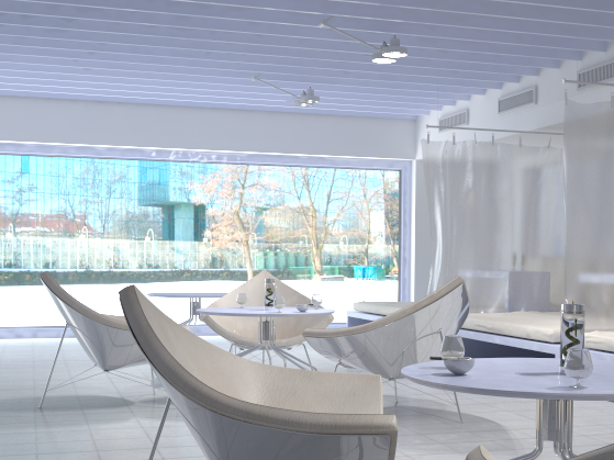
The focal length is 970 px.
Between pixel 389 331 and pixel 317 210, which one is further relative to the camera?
pixel 317 210

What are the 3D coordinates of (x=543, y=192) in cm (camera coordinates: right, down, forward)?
(208, -33, 853)

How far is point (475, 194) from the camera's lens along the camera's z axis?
8.30 metres

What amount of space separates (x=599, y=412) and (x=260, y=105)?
628 cm

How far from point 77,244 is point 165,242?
41.3 inches

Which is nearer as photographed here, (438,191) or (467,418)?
(467,418)

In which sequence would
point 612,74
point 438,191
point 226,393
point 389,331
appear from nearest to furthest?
point 226,393, point 389,331, point 612,74, point 438,191

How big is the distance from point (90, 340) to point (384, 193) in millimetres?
8060

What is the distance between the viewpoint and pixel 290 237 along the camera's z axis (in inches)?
497

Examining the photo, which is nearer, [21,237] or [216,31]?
[216,31]

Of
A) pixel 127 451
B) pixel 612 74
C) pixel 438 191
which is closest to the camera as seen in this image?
pixel 127 451

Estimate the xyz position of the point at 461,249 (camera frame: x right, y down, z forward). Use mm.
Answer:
(1329, 169, 8307)

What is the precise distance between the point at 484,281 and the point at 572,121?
2523mm

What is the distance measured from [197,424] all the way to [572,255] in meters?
4.25

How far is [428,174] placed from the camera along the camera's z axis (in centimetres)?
827

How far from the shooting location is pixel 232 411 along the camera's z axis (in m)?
2.25

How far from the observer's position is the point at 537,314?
25.8 feet

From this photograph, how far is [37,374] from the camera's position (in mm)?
6967

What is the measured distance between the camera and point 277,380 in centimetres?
303

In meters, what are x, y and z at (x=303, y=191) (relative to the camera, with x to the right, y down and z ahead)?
(-0.04, -0.49, 12.69)

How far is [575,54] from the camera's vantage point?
7817 mm

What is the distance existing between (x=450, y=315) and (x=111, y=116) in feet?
20.2

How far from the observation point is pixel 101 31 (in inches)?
282
